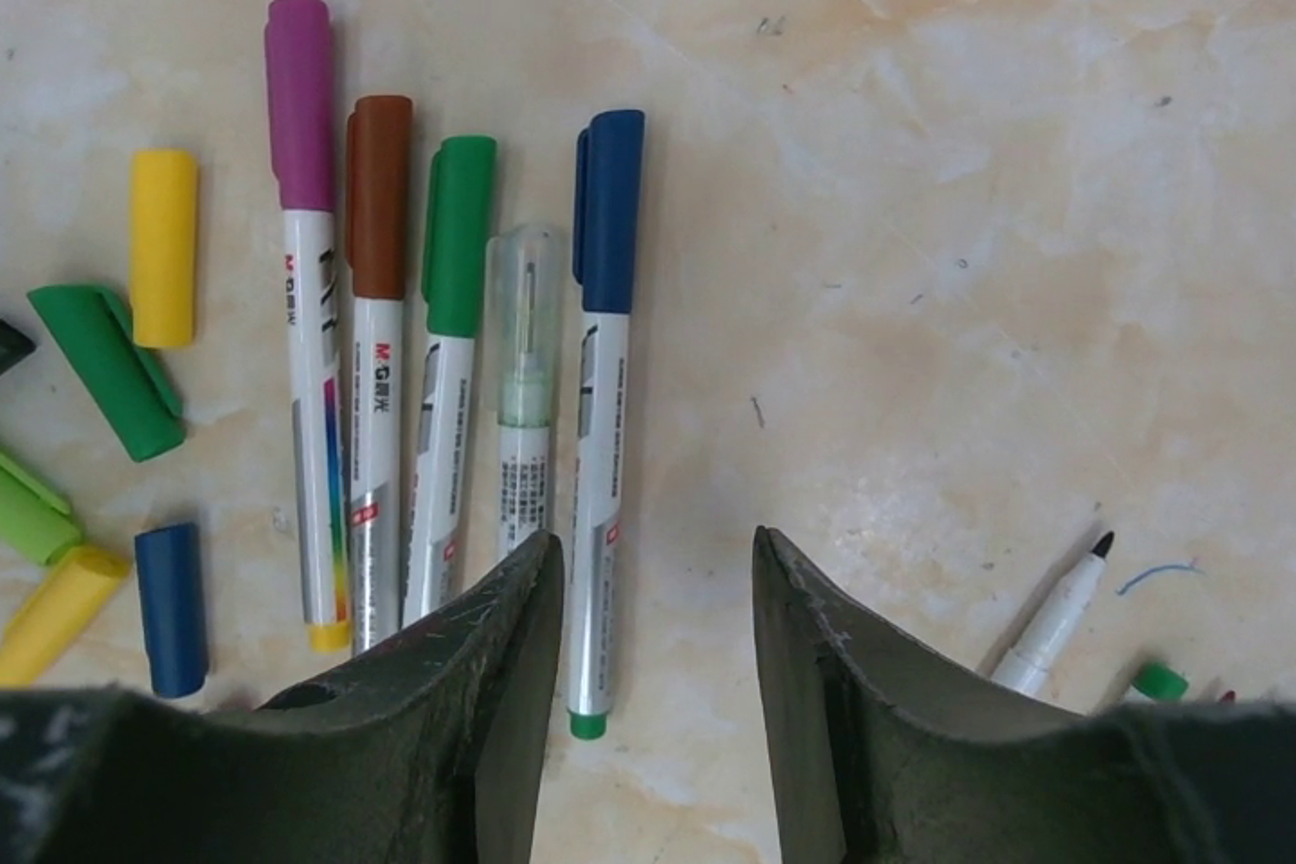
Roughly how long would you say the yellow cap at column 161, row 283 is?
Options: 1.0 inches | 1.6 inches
1.6 inches
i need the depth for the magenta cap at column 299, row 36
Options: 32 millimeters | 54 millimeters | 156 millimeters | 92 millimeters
156 millimeters
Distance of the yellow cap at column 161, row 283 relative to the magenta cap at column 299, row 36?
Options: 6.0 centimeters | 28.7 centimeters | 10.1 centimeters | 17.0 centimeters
6.0 centimeters
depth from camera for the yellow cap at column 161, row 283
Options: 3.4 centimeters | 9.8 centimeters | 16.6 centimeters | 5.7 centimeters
16.6 centimeters
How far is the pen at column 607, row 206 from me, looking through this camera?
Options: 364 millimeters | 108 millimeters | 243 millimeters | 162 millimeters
162 millimeters
